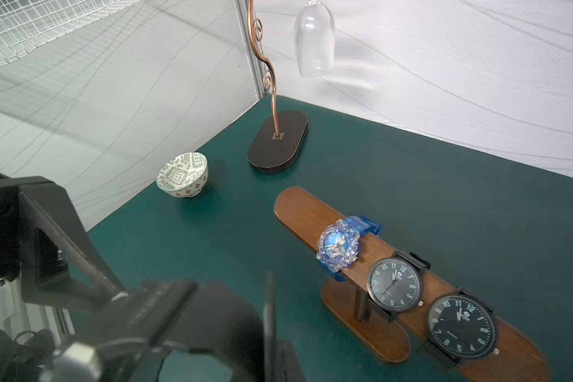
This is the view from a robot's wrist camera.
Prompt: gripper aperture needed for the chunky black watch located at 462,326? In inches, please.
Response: 1.9 inches

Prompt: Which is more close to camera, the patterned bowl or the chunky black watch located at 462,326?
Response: the chunky black watch

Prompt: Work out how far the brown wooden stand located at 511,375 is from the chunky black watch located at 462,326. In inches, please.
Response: 1.3 inches

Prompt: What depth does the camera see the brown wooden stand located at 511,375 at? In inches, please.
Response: 6.2 inches

